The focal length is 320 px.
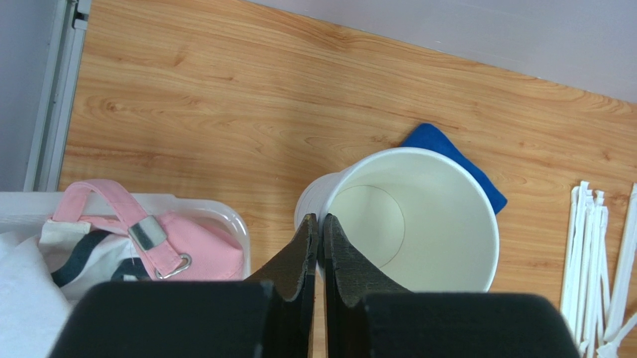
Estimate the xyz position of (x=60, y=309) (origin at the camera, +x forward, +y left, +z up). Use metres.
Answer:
(0.267, 0.220, -0.106)

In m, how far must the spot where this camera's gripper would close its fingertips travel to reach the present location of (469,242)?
0.079

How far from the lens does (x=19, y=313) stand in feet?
0.849

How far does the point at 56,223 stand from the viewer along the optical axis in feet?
0.816

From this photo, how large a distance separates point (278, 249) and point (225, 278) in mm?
151

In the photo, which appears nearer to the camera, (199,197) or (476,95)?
(199,197)

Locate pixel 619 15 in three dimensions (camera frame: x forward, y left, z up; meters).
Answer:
(0.301, -0.278, 0.156)

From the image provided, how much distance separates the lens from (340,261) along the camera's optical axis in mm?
90

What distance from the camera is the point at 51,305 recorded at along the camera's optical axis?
266 mm

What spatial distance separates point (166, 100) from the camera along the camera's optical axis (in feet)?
1.186

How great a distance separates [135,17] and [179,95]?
9.7 cm

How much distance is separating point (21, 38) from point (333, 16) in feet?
1.108

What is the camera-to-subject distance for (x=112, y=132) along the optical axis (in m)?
0.351

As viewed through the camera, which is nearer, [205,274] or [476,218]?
[476,218]

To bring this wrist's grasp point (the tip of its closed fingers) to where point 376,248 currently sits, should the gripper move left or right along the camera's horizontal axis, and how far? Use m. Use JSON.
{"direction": "right", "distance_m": 0.036}

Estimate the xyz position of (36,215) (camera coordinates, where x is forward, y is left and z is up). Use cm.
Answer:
(25.3, 22.7, -2.7)

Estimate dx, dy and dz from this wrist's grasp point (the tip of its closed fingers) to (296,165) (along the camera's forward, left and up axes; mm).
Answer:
(241, 31, 39)

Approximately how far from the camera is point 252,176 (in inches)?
14.97

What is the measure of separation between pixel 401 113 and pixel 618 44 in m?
0.237

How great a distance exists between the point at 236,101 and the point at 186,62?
0.226ft

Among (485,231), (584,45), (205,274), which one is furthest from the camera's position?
(584,45)

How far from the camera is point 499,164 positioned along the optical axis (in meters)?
0.445

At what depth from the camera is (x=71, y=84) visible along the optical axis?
357mm

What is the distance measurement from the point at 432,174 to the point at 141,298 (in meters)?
0.156

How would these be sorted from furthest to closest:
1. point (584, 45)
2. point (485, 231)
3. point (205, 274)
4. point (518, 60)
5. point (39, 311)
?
point (518, 60) → point (584, 45) → point (39, 311) → point (205, 274) → point (485, 231)

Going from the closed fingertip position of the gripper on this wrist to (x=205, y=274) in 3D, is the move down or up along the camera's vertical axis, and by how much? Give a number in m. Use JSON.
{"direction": "down", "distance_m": 0.048}

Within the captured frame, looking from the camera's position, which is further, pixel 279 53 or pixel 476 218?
pixel 279 53
